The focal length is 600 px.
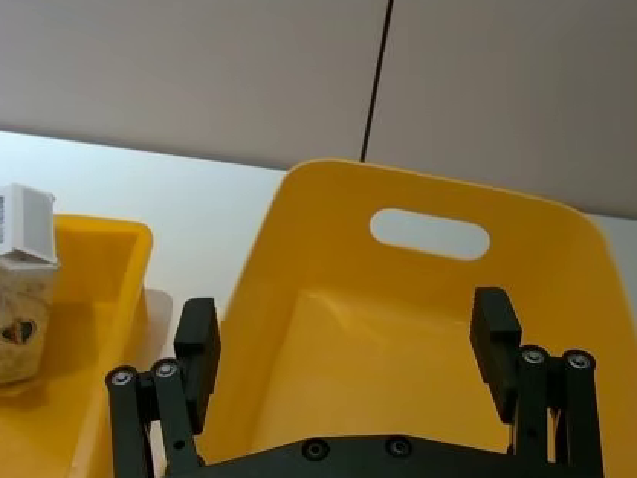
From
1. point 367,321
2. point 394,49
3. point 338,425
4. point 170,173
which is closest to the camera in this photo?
point 338,425

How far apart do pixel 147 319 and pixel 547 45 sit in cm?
36.7

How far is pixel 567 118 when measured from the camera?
1.664 feet

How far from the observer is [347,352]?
1.386ft

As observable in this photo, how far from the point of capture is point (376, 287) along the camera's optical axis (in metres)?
0.446

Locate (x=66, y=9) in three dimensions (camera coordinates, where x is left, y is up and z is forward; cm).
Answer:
(20.8, 18.9, 48.8)

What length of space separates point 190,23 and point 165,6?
2.3cm

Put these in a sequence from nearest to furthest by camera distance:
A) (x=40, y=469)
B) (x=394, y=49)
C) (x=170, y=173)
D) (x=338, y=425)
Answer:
(x=40, y=469) < (x=338, y=425) < (x=394, y=49) < (x=170, y=173)

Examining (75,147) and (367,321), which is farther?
(75,147)

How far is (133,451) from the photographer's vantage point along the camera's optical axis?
0.428 ft

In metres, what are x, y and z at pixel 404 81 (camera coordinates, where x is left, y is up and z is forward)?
(-0.073, 0.135, 0.508)

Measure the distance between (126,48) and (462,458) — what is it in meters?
0.485

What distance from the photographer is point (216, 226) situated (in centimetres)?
50.5

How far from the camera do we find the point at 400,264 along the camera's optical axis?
43.1cm

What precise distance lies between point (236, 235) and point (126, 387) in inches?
14.07

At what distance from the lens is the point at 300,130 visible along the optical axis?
21.86 inches

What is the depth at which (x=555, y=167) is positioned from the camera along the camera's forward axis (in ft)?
1.796

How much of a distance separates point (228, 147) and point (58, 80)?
16.2cm

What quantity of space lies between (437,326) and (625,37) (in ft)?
0.855

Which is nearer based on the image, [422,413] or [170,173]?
[422,413]

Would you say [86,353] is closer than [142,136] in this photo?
Yes

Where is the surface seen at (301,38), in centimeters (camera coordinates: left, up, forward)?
(1.4, 16.5, 49.1)

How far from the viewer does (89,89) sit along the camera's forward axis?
1.763ft
